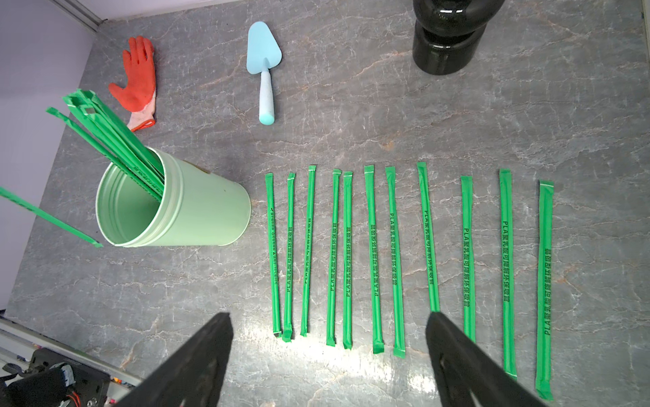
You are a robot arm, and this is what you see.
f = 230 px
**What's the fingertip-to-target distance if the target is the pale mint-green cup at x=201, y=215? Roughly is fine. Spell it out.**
two hundred sixty-four millimetres

